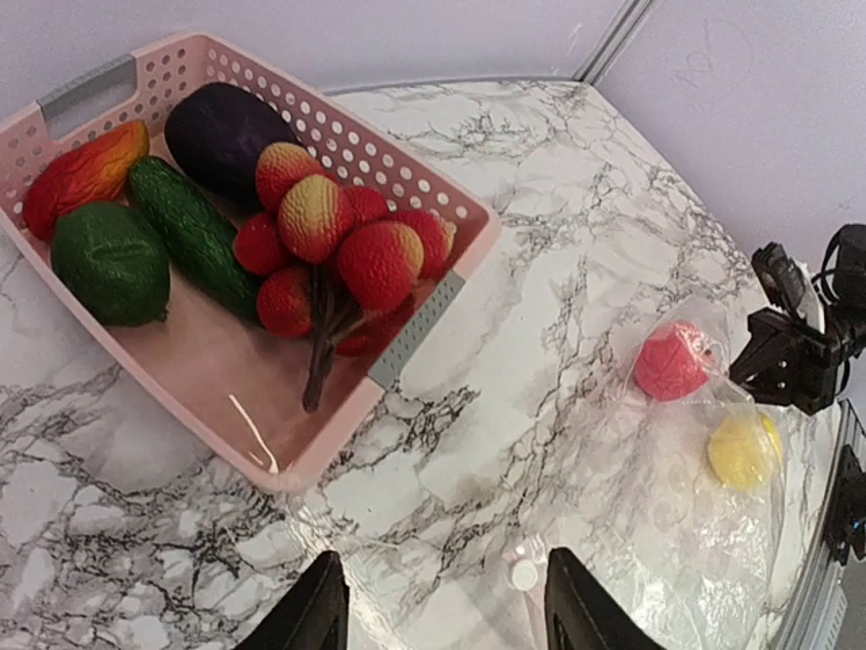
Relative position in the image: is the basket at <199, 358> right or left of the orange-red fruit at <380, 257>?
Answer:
Left.
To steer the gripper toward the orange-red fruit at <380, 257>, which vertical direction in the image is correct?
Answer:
Up.
